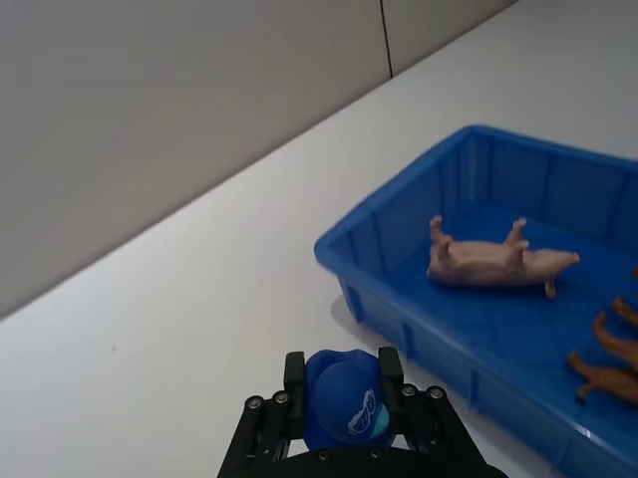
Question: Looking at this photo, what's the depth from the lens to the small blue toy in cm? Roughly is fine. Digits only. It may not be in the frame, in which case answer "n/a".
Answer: 15

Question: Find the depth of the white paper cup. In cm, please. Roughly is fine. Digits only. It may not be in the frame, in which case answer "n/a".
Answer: n/a

